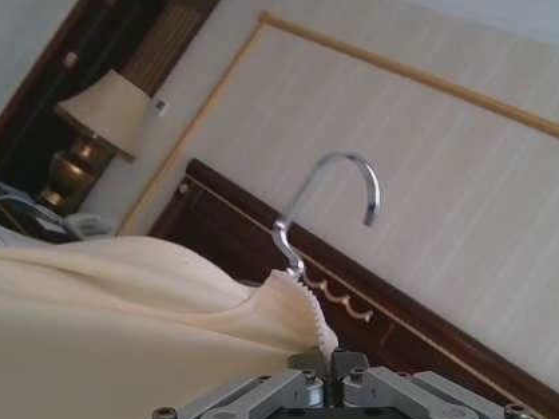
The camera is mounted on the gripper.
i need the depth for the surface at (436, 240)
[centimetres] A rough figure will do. 192 cm from the camera.
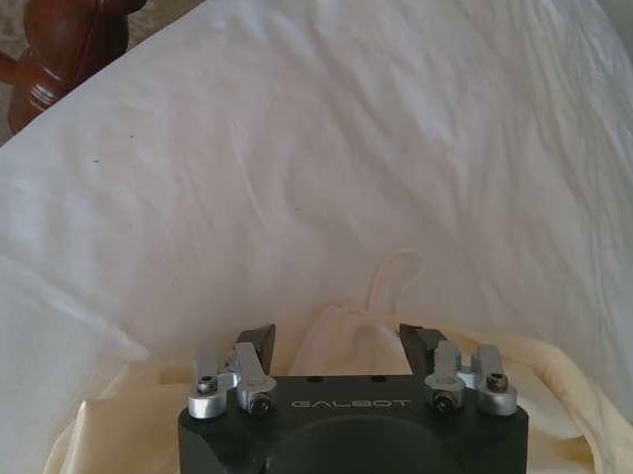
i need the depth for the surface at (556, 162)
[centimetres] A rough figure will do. 55 cm from the camera.
